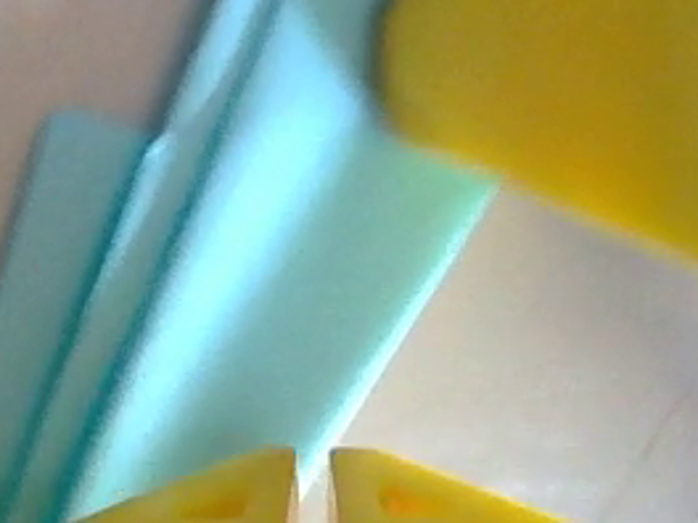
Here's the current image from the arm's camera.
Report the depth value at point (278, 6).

About 0.097 metres.

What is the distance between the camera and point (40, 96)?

About 0.082 metres.

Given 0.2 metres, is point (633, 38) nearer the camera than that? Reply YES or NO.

YES.

